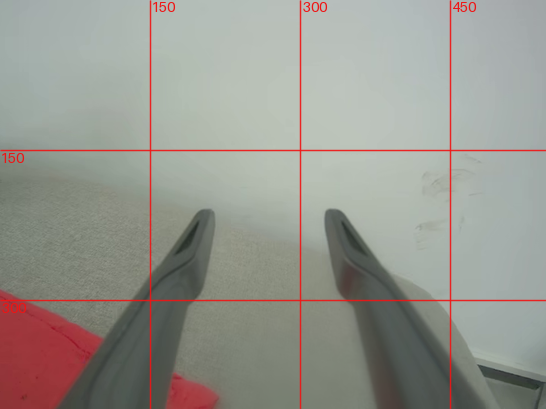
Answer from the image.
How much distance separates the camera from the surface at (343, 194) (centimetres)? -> 53.1 centimeters
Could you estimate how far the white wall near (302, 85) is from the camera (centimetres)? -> 45.2 centimeters
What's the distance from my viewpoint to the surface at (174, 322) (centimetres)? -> 7.4 centimeters
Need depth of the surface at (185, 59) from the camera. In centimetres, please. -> 46.0 centimeters
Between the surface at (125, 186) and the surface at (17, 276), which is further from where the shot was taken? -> the surface at (125, 186)
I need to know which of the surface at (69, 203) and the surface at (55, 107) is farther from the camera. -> the surface at (55, 107)
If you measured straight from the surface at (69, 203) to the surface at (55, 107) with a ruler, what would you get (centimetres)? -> 32.0 centimeters
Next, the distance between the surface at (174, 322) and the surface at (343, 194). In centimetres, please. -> 48.7 centimeters
